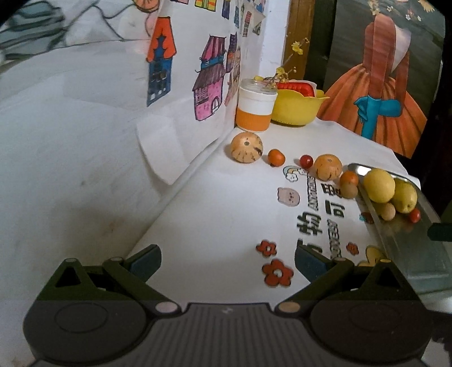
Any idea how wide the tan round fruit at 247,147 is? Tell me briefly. I'd say 4.9cm.
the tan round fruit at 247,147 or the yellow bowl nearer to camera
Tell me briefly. That's the tan round fruit.
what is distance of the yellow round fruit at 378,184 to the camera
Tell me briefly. I'd say 26.3cm.
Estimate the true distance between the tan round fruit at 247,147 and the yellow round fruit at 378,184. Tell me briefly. They're about 21.6cm apart.
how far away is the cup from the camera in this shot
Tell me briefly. Its depth is about 38.1cm.
